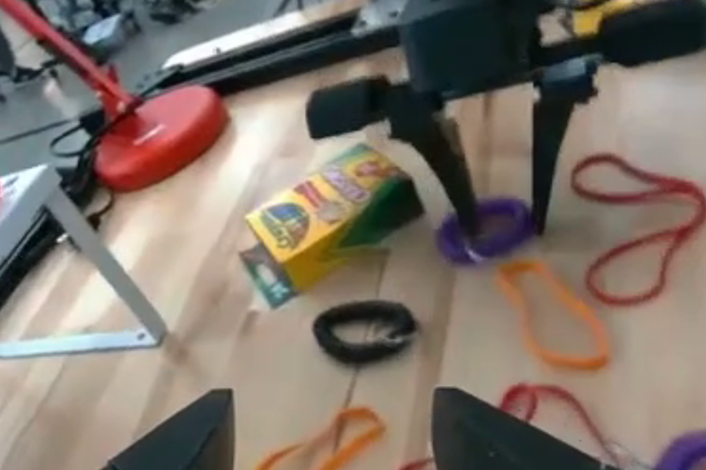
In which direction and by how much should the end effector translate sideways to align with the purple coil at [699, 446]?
About 13.8 cm to the right, I think.

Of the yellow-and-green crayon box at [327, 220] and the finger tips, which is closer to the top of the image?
The yellow-and-green crayon box at [327, 220] is nearer the top of the image than the finger tips.

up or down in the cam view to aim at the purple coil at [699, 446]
Down in the wrist-cam view.

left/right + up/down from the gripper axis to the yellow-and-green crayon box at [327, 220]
Aligning the claw with the yellow-and-green crayon box at [327, 220] in the tool frame takes 1.7 cm to the right and 2.6 cm down.

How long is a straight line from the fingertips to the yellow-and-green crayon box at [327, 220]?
The yellow-and-green crayon box at [327, 220] is 27.9 cm away.

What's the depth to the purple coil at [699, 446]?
Close to 21.5 cm.

